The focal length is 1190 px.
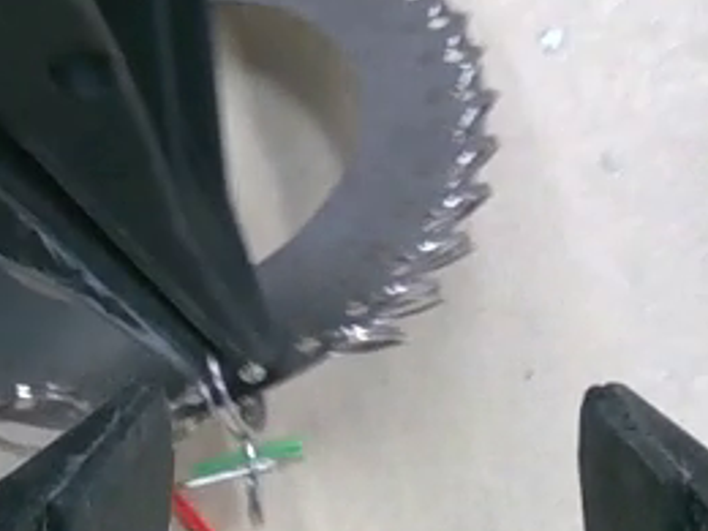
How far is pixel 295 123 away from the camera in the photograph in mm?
300

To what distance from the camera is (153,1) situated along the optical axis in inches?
7.08

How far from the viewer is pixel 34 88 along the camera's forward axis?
146 mm

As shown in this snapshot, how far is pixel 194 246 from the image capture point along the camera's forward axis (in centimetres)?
18.1

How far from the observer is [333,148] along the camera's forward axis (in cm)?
30.0

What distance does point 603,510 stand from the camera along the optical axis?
0.13 meters

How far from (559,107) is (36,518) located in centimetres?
23.1

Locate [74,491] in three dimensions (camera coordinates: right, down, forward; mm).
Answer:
(-25, 20, 105)

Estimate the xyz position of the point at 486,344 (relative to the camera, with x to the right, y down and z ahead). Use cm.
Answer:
(3.3, 2.0, 29.5)

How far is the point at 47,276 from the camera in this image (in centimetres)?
17.5

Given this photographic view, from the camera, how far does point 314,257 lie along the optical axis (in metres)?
0.23

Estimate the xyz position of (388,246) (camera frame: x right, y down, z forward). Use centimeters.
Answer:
(0.7, -0.4, 22.5)

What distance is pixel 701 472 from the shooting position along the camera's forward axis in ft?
0.36

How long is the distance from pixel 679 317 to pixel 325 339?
118mm
